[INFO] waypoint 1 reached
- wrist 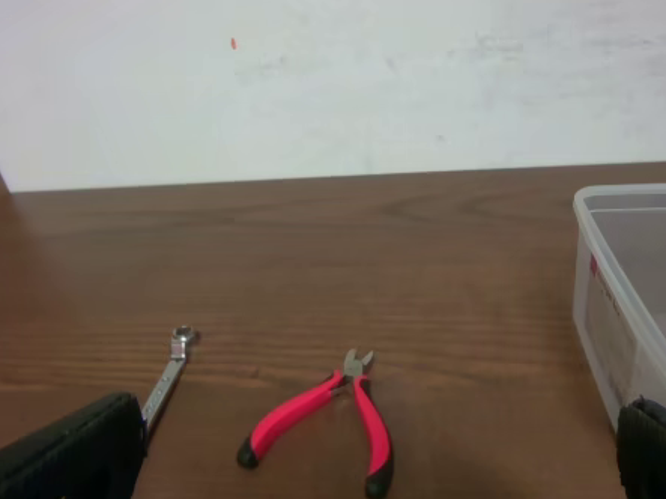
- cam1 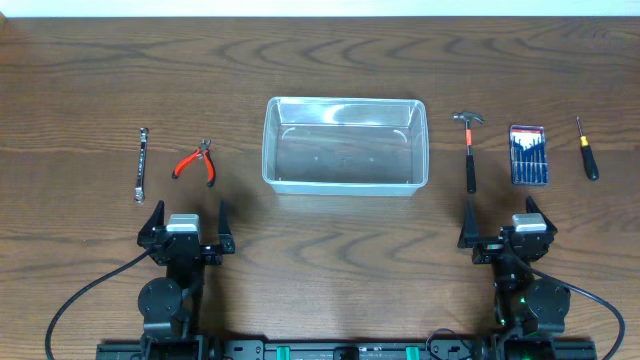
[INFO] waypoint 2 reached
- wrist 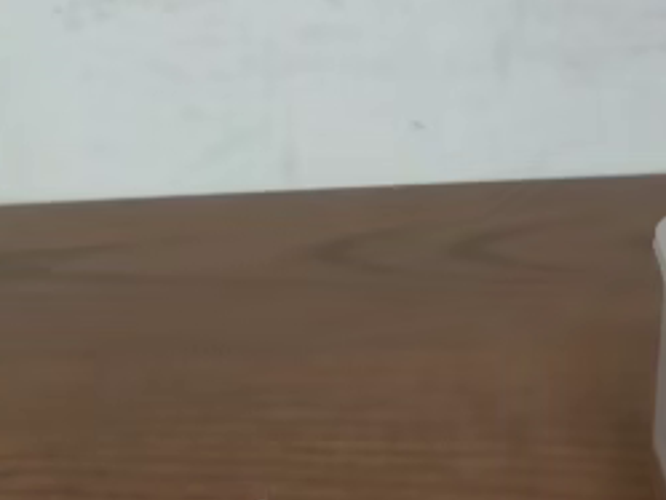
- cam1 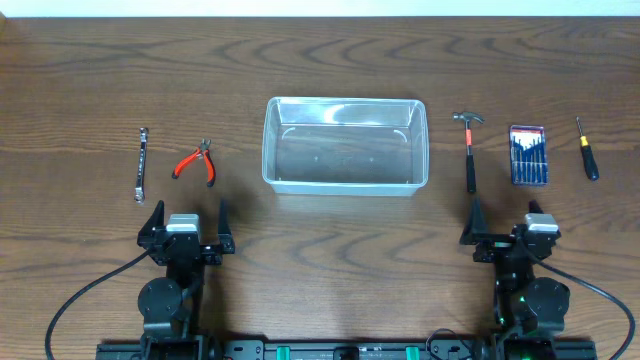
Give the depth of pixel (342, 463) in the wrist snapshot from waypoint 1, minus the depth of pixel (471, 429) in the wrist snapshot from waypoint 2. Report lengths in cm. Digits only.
-10.3
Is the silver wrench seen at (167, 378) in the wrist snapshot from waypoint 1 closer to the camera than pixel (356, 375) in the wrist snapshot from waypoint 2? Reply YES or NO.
YES.
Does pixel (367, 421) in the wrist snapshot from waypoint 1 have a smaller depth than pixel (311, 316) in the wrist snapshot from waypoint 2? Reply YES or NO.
YES.
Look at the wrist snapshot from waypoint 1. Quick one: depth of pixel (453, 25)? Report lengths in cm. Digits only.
49.5
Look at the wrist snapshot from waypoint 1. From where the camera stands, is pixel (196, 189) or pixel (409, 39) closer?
pixel (409, 39)
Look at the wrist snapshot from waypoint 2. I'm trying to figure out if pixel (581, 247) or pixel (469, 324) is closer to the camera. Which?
pixel (469, 324)
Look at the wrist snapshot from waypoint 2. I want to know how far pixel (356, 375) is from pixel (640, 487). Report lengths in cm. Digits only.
13.9
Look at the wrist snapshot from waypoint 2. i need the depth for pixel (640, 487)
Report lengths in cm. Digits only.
33.8
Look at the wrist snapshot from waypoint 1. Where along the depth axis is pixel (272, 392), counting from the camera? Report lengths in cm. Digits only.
32.5
